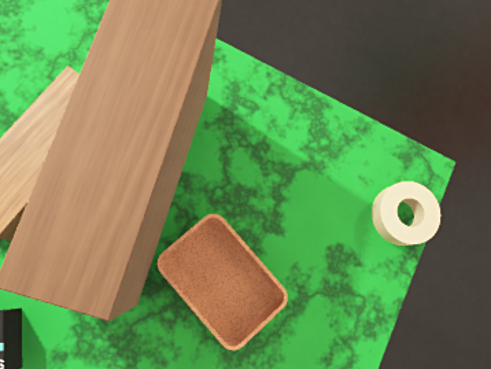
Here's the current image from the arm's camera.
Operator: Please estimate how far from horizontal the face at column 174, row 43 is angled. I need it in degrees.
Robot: approx. 0°
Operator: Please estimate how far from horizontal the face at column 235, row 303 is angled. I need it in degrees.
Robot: approx. 0°
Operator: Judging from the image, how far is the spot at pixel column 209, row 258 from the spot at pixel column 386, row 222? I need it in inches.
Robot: approx. 7.7 inches
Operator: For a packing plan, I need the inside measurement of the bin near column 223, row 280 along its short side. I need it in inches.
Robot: approx. 2.9 inches
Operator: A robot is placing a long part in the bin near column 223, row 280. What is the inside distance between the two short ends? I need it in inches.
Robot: approx. 4.3 inches
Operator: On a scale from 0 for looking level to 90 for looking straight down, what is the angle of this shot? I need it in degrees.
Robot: approx. 72°
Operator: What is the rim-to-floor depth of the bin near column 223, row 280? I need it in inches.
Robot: approx. 1.2 inches
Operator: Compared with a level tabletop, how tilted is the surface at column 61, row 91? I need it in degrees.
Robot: approx. 0°
